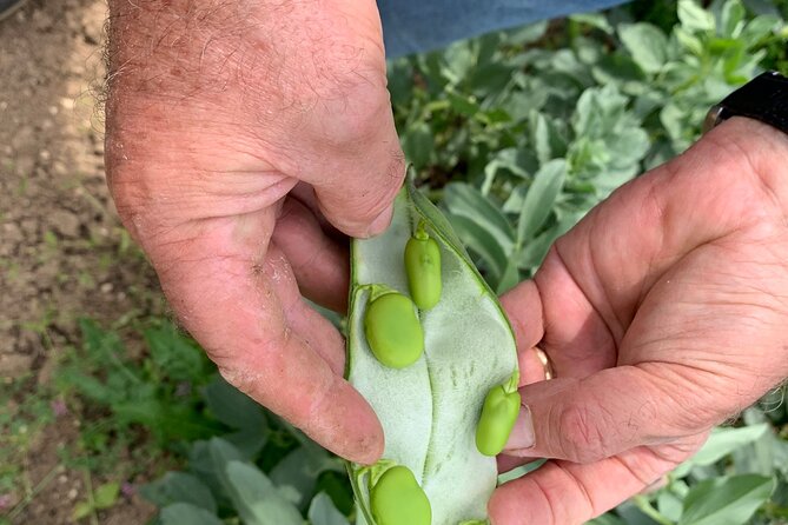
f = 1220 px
the green broad bean near (423, 268) est. width:
0.4 in.
the green broad bean near (423, 268) longest dimension:
1.0 in.
measured depth of the green broad bean near (423, 268):
13.9 in.
